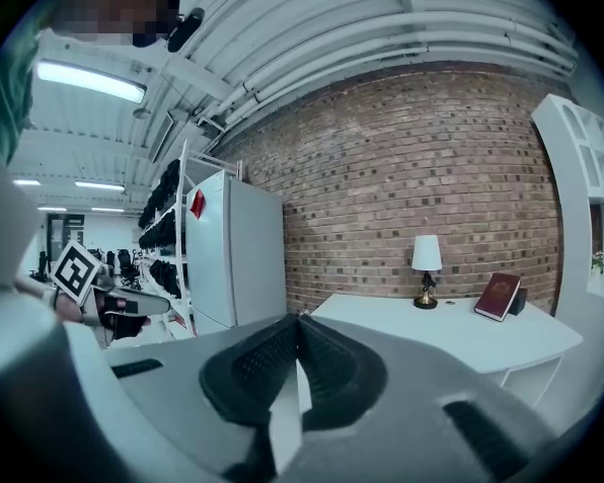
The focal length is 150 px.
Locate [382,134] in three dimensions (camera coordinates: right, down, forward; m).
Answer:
(0.553, -0.728, 0.853)

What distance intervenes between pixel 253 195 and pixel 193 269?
0.65m

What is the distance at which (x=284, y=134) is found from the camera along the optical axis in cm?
126.2

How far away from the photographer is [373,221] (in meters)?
0.92

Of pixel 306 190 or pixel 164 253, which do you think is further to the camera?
pixel 164 253

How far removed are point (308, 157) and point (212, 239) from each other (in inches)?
36.97

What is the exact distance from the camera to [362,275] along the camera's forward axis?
95.9 centimetres

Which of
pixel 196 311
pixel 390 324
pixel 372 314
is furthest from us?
pixel 196 311

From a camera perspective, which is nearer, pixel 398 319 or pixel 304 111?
pixel 398 319

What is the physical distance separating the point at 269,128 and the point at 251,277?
148.7 centimetres

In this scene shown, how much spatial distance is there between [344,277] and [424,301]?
1.674ft

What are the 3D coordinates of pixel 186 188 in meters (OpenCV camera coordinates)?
(-0.995, -0.458, 1.101)

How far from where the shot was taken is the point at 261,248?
0.97m

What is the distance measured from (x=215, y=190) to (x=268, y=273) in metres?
0.61

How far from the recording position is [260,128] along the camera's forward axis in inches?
56.17

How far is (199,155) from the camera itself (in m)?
1.09

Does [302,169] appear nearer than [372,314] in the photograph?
No

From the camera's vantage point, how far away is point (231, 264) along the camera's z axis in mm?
757

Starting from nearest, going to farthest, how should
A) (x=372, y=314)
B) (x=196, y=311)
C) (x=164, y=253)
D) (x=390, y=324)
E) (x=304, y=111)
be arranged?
(x=390, y=324) → (x=372, y=314) → (x=196, y=311) → (x=304, y=111) → (x=164, y=253)

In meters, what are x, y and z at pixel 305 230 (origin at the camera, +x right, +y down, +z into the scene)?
(0.028, -0.085, 1.167)

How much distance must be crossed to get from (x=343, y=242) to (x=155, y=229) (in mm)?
1557

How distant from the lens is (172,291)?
88.1 centimetres

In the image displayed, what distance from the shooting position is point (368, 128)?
0.90 meters
